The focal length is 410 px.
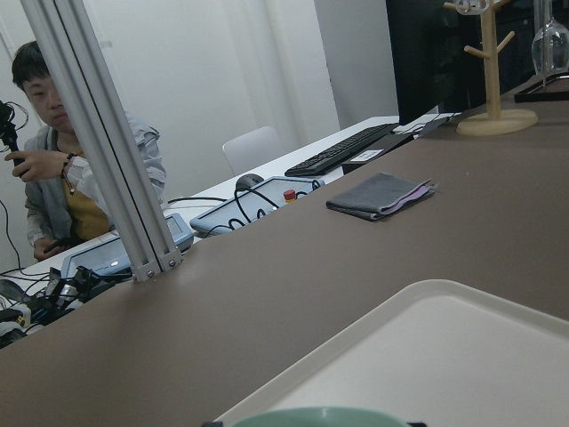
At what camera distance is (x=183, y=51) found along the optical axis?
2.486 meters

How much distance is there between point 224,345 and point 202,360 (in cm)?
2.5

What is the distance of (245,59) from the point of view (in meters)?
2.665

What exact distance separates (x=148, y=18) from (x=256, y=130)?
0.980m

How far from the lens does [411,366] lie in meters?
0.317

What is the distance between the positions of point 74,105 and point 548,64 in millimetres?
1083

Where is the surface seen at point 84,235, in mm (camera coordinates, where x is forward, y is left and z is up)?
(1396, 675, -65)

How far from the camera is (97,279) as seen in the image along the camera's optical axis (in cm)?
79.8

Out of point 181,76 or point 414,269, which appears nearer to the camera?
point 414,269

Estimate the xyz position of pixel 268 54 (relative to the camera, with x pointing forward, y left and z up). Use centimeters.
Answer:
(260.7, 10.7, 101.6)

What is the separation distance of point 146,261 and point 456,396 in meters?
0.439

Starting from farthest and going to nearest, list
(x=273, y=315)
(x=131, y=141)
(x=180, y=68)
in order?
1. (x=180, y=68)
2. (x=131, y=141)
3. (x=273, y=315)

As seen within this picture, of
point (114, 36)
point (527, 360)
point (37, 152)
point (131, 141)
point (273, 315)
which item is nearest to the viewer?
point (527, 360)

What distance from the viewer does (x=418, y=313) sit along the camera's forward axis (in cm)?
37.2

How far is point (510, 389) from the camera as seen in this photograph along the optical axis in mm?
276

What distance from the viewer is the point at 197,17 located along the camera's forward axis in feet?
8.193

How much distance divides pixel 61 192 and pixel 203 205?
1.690 ft

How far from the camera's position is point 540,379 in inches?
10.89

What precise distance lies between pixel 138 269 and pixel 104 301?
0.060 meters

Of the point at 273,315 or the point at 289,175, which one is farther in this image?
the point at 289,175

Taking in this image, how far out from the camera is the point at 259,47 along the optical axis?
2.590 m

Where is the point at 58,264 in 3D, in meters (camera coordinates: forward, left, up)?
(1.066, 0.585, -0.126)

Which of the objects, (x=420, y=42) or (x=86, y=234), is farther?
(x=86, y=234)
